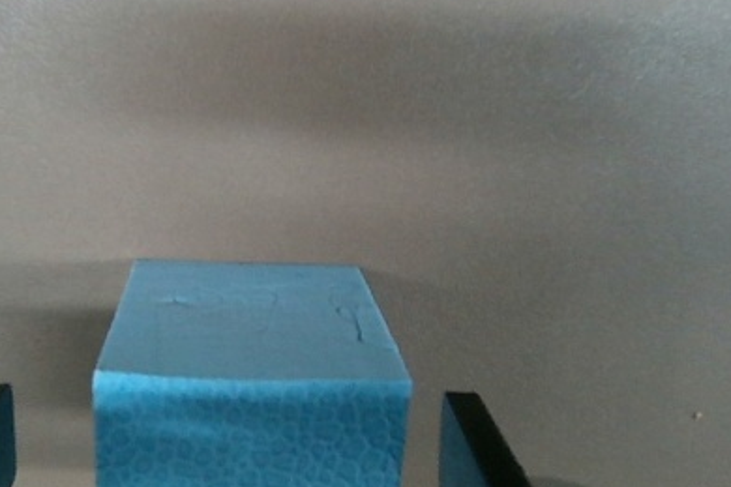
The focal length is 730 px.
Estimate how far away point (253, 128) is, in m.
0.17
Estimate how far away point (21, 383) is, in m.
0.18
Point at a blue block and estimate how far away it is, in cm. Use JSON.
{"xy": [253, 381], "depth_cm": 12.5}
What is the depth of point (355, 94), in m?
0.17
